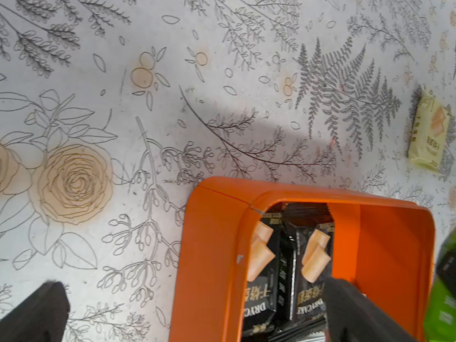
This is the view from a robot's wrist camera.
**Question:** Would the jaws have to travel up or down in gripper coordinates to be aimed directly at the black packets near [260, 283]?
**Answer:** down

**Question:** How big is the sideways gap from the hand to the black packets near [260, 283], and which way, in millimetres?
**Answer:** 43 mm right

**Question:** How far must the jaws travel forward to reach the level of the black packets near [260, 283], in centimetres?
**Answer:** 4.5 cm

